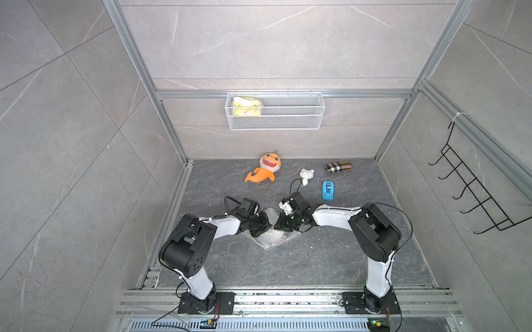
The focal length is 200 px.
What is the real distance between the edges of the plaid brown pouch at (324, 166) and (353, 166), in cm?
16.8
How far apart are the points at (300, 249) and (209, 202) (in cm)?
50.9
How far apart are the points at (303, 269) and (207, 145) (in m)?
0.838
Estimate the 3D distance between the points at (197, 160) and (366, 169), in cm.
101.4
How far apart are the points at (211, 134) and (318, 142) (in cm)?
61.0
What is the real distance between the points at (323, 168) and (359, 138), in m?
0.264
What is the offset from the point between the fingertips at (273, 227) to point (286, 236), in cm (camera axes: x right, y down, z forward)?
6.1, 3.2, -2.5
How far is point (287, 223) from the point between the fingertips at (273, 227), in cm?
11.0
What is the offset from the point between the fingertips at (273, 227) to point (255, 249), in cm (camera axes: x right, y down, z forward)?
-7.9, 8.4, -4.1
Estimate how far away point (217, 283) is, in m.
0.799
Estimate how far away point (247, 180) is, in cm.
110.7
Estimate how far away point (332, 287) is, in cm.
80.6
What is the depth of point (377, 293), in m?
0.626
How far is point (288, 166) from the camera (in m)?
1.201
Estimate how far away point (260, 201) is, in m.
1.044
